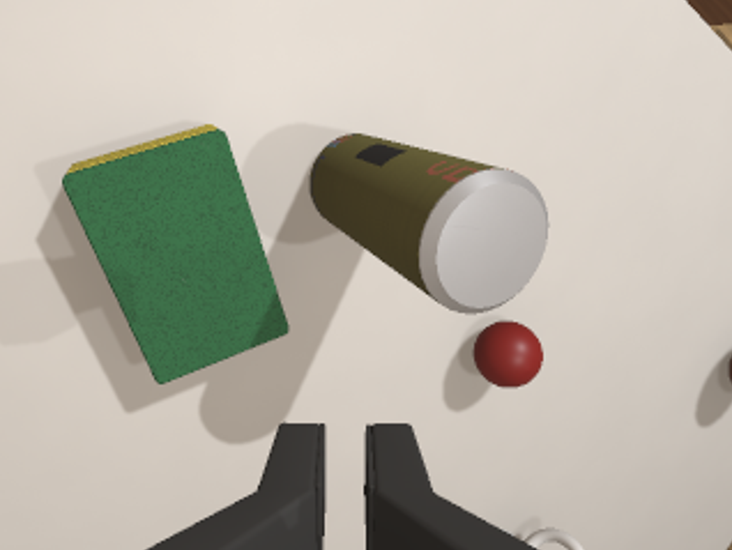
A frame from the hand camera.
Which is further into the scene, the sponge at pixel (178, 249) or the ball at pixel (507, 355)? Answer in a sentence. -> The ball is the farther one.
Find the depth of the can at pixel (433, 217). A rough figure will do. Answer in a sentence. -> The depth is 174 mm.
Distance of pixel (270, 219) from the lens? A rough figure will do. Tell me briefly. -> Close to 288 mm.
